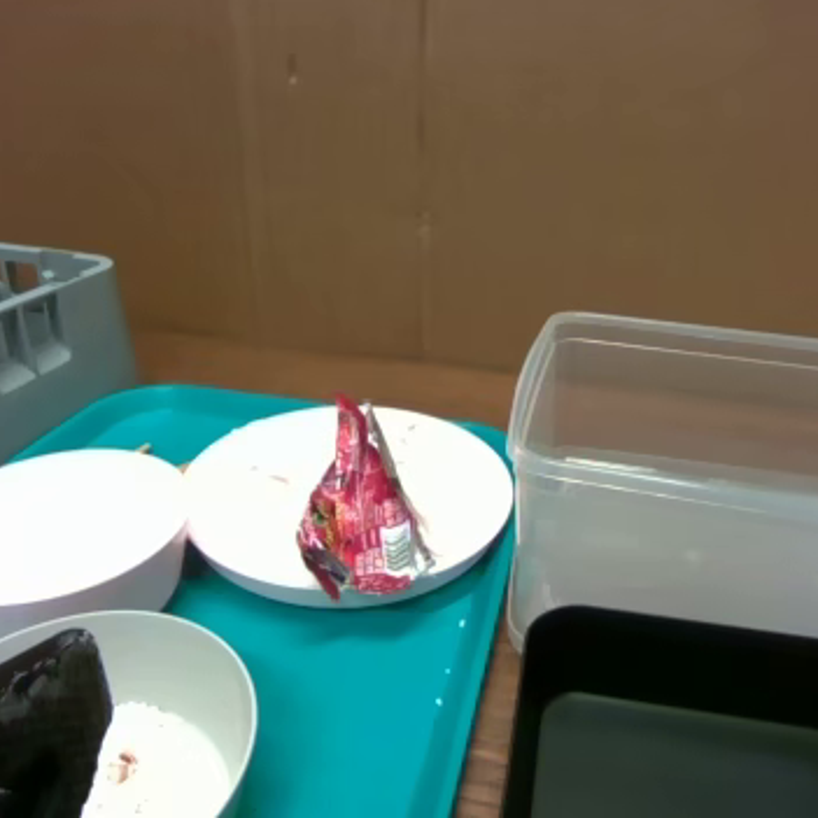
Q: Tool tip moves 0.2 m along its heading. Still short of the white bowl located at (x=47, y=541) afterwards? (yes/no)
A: yes
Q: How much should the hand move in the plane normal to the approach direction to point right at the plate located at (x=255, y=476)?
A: The in-plane displacement from the gripper axis to the plate located at (x=255, y=476) amounts to 0.126 m to the left and 0.159 m down.
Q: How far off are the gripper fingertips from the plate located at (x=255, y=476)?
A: Roughly 0.374 m.
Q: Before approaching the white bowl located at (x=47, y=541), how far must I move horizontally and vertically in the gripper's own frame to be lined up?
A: The gripper should go 0.208 m to the left and 0.150 m down.
